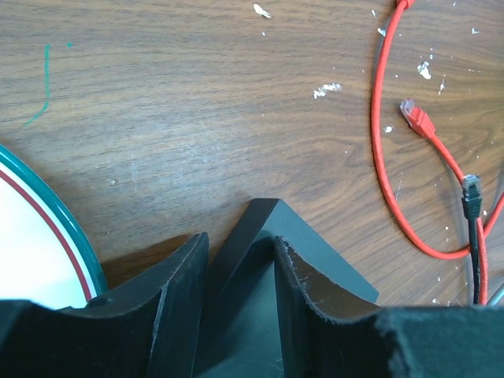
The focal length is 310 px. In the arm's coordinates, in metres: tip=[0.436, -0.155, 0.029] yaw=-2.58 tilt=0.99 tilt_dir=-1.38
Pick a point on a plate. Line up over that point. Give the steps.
Plate: pixel (31, 237)
Going straight down, the gripper lands at: (239, 242)
Gap right in the image ≈ -0.083 m
Gap up in the image ≈ 0.006 m
Image right, in the arm's axes = (cos(yaw), sin(yaw)) = (cos(-2.58), sin(-2.58)) = (-0.846, -0.533)
Image up, in the arm's axes = (-sin(yaw), cos(yaw)) = (0.533, -0.846)
Move = gap right × image right + gap up × image up = -0.083 × (-0.846, -0.533) + 0.006 × (0.533, -0.846) = (0.073, 0.039) m
Target = tip + move = (0.436, -0.155) + (0.073, 0.039) = (0.509, -0.116) m
Distance to move = √(0.073² + 0.039²) = 0.083 m
Lined up before the move (within 0.02 m)? 0.083 ≥ 0.02, so no
